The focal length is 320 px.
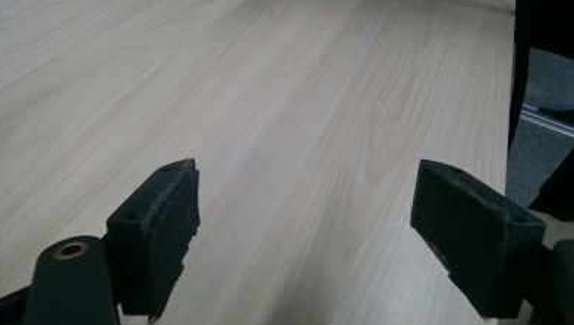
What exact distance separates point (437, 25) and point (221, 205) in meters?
0.243

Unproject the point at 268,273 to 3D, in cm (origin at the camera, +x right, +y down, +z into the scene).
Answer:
(-0.8, 4.9, 14.1)

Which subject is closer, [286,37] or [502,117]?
[502,117]

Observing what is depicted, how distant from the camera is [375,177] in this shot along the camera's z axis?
0.176 meters

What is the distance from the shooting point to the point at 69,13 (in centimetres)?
23.7

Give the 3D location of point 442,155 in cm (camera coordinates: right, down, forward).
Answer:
(9.2, -0.4, 19.0)

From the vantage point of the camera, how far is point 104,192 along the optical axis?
15.5 cm

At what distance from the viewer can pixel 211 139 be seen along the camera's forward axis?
18.1cm

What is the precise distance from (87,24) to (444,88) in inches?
10.46

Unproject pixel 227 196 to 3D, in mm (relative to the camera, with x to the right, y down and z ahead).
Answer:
(-30, 17, 161)

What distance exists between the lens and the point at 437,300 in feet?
0.464

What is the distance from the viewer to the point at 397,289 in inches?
5.62

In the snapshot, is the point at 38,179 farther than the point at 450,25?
No

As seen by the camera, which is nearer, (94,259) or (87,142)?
(94,259)

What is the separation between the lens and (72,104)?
0.607 feet

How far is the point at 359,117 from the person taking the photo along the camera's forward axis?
7.93 inches

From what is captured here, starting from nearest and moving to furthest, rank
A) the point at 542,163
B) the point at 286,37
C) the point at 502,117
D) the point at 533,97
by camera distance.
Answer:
1. the point at 502,117
2. the point at 286,37
3. the point at 542,163
4. the point at 533,97

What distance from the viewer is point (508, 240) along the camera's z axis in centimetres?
6.7

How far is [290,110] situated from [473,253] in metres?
0.142

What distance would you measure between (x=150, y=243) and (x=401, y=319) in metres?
0.115

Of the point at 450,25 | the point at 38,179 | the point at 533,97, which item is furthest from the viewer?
the point at 533,97

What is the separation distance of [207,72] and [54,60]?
0.101 m

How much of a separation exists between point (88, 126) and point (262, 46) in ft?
0.425
